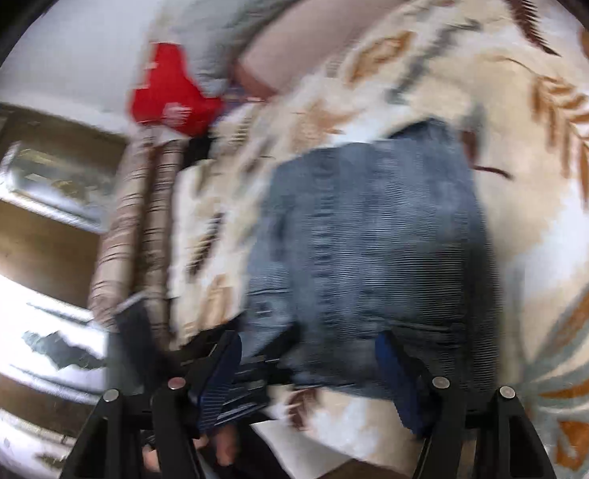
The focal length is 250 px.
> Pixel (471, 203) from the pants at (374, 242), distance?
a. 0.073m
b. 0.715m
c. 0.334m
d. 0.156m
a. 0.073m
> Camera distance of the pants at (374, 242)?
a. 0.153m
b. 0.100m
a. 0.153m
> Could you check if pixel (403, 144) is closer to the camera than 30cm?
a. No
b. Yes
b. Yes
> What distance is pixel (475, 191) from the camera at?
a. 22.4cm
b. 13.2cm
b. 13.2cm
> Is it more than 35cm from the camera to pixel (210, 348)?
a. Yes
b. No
b. No
